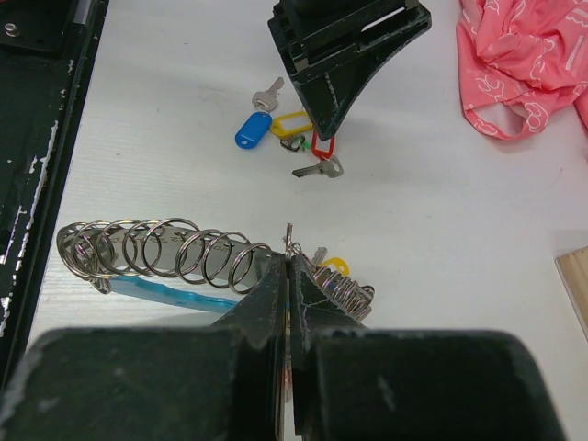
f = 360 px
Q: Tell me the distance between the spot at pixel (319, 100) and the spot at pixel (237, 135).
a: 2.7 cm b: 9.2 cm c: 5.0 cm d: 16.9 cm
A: b
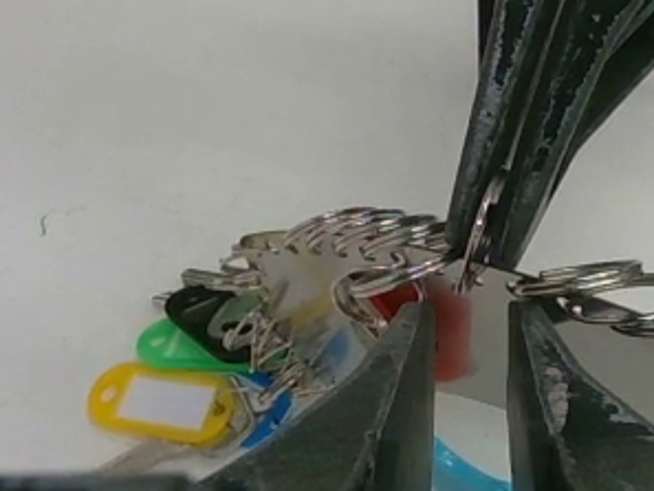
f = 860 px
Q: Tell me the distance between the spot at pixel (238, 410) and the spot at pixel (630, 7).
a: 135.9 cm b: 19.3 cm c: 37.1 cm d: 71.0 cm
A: b
